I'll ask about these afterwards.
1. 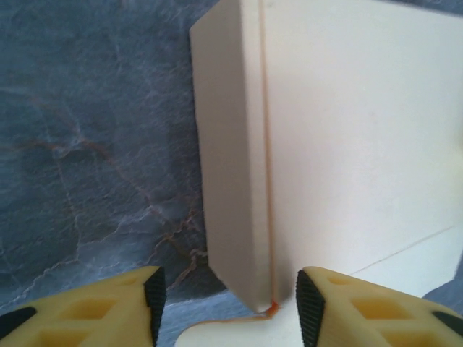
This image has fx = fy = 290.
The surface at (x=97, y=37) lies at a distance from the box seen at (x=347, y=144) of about 96 millimetres.
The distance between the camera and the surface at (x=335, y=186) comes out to 103 millimetres.
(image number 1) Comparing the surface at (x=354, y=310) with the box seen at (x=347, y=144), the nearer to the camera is the surface at (x=354, y=310).
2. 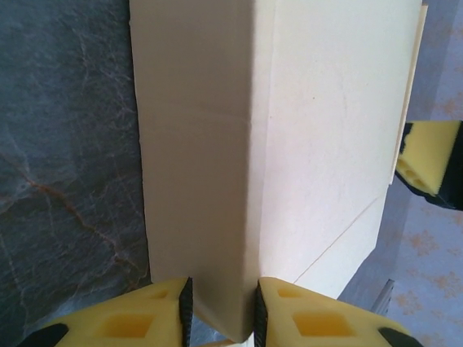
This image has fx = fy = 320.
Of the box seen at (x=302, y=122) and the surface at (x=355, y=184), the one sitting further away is the surface at (x=355, y=184).
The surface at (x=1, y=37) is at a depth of 62 millimetres.
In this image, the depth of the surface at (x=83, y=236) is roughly 87 millimetres.
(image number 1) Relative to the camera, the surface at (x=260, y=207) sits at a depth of 88 millimetres.
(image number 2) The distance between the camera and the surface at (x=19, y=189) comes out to 71 millimetres.
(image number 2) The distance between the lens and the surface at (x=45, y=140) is 73 millimetres.
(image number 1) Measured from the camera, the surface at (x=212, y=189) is 112 millimetres away.
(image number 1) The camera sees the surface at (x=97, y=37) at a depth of 97 millimetres.
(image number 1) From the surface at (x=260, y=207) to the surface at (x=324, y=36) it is 58 millimetres.
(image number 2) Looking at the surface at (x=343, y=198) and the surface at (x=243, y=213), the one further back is the surface at (x=343, y=198).
